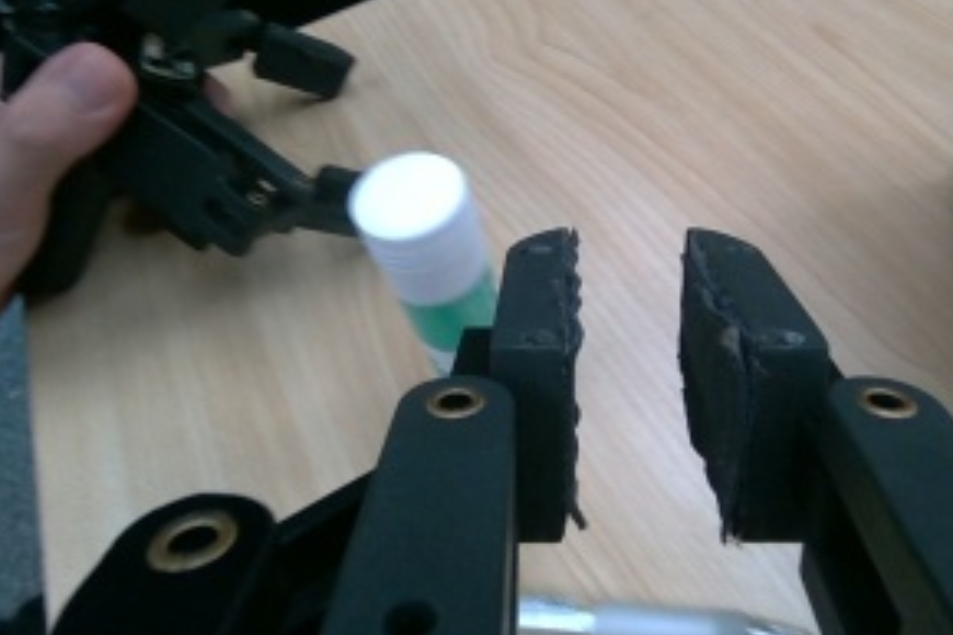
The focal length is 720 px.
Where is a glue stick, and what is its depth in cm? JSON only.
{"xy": [418, 238], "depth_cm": 14.9}
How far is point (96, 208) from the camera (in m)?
0.258
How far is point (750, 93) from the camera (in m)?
0.303
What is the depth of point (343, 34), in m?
0.366
